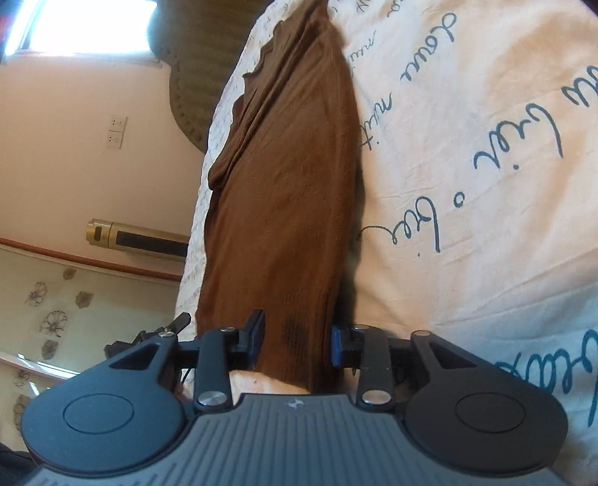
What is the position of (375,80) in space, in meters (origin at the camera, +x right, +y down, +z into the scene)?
(0.042, -0.093, 0.127)

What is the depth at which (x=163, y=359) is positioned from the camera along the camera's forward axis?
0.07 metres

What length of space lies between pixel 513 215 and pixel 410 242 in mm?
44

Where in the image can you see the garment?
(268,237)

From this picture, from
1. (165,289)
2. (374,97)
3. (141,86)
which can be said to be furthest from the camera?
(165,289)

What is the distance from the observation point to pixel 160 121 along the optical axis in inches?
44.84

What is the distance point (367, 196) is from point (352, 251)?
0.091 ft

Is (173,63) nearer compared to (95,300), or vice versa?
(173,63)

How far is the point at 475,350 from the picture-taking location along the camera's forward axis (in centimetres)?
7.8

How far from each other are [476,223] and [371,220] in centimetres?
5.9

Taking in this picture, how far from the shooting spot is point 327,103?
0.18 meters

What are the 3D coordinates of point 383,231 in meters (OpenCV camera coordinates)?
(0.037, -0.010, 0.117)

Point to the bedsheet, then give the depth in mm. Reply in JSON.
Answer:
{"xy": [467, 149], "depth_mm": 74}

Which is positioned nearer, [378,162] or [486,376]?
[486,376]

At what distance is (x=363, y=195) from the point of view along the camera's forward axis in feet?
0.44

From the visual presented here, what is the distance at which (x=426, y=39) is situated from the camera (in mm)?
87

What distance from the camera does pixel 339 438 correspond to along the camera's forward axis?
4.5 centimetres

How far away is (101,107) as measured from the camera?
1.00 meters

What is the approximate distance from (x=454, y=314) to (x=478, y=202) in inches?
1.57
